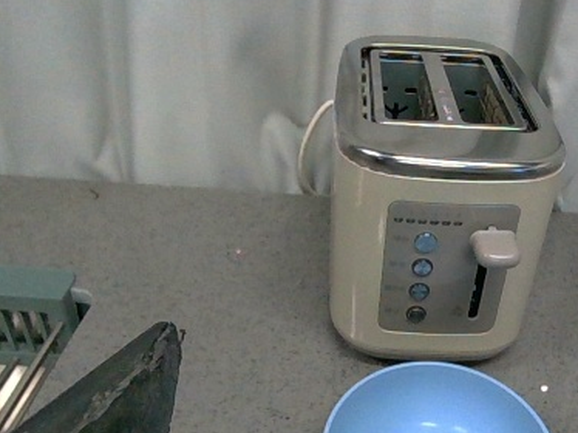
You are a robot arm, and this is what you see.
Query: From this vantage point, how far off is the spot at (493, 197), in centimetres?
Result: 36.8 centimetres
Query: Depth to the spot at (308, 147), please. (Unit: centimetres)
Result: 64.4 centimetres
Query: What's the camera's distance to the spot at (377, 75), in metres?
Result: 0.455 metres
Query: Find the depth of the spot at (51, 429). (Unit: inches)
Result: 3.0 inches
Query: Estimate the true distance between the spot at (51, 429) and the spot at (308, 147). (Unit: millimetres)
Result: 578 millimetres
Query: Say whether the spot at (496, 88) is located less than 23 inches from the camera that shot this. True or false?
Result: true
